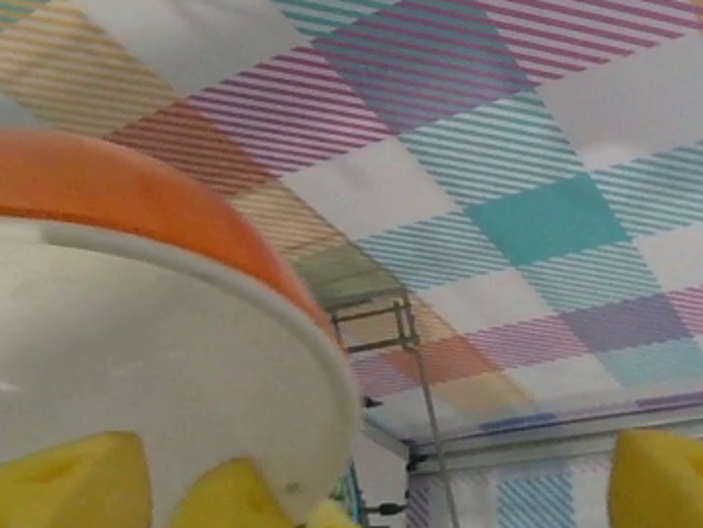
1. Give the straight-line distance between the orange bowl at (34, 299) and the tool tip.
Around 10.0 cm.
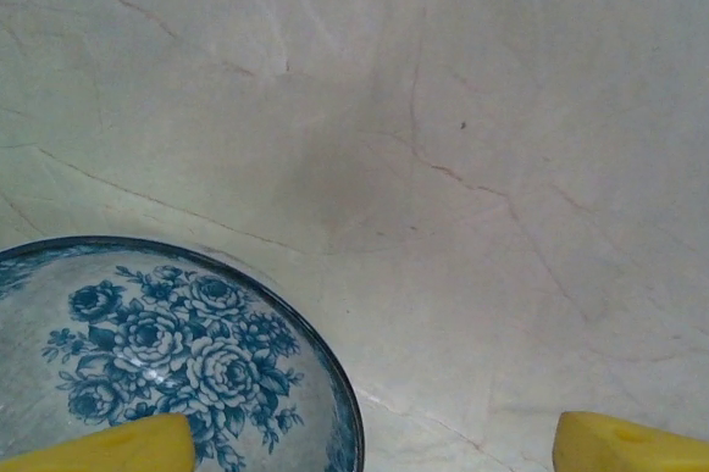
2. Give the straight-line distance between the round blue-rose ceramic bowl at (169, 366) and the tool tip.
Around 9.9 cm.
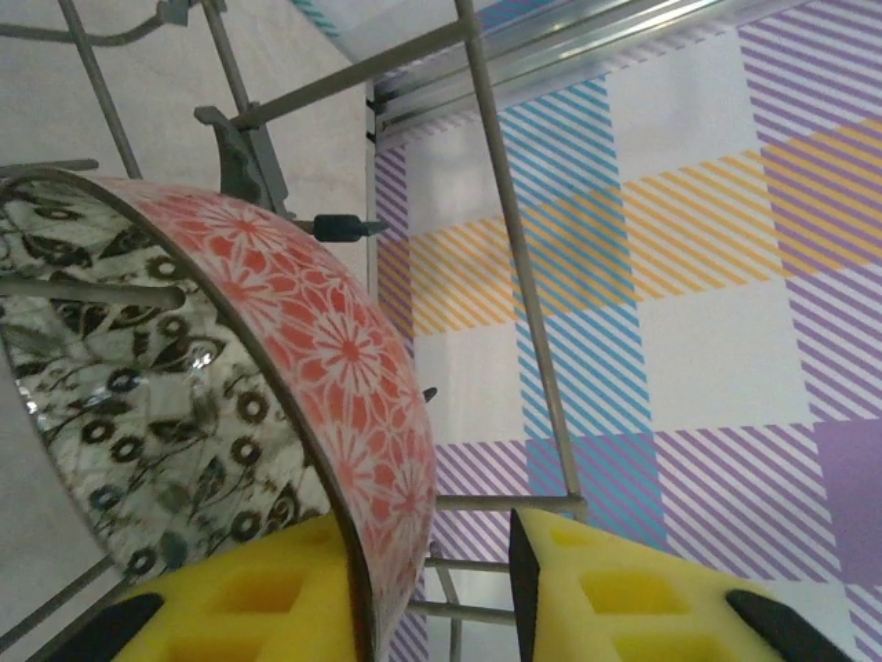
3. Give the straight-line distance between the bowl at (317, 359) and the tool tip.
Around 4.1 cm.
